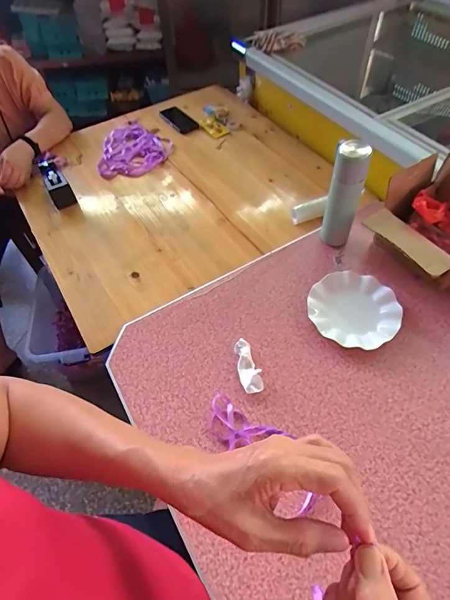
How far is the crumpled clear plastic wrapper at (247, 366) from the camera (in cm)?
72.3
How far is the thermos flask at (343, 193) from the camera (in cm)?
80.2
